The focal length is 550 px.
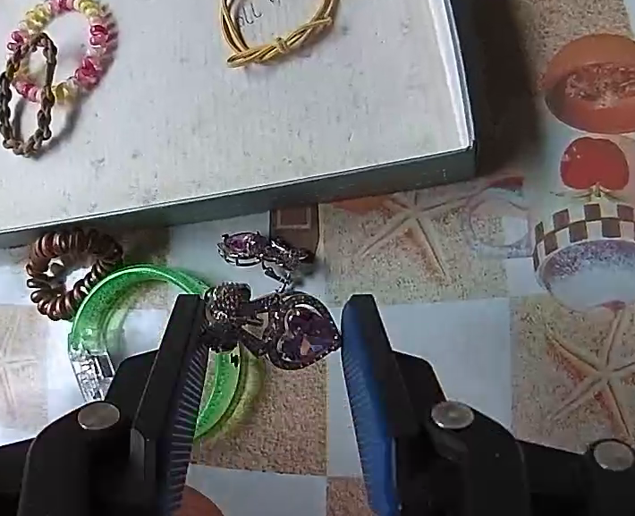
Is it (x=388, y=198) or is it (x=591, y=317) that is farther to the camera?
(x=388, y=198)

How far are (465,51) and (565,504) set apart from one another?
0.570 ft

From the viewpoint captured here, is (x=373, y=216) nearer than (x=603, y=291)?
No

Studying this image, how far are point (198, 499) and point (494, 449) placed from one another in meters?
0.165

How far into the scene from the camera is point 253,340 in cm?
12.5

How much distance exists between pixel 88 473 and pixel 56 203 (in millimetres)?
200

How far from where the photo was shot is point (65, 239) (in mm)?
200

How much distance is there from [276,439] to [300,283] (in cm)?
6.1

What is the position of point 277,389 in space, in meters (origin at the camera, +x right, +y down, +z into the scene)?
(-0.014, 0.050, 0.204)

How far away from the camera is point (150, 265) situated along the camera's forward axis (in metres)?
0.209

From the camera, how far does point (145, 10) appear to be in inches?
9.31

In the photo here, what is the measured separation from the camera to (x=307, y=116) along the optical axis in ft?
0.687

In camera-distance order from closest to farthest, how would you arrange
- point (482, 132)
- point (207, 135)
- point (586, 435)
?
point (586, 435)
point (482, 132)
point (207, 135)

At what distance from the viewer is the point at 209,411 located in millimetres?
202

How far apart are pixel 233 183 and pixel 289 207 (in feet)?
0.085

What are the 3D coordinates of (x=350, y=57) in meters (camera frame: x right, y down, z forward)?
(0.014, -0.079, 0.207)

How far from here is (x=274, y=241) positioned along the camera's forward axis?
0.204 meters

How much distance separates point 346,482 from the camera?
7.60 inches

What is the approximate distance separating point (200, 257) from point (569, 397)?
0.151m

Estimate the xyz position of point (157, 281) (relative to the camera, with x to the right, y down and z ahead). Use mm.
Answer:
(-66, 11, 223)

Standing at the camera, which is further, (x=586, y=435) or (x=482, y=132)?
(x=482, y=132)

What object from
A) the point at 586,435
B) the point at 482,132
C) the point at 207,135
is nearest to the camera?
the point at 586,435

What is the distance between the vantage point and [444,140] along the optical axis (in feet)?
0.641
